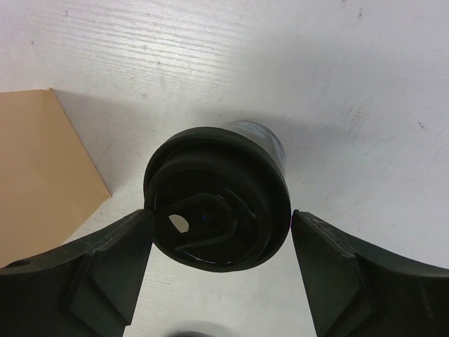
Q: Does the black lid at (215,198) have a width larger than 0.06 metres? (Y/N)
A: Y.
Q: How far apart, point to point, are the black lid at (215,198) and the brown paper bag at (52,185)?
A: ~0.135 metres.
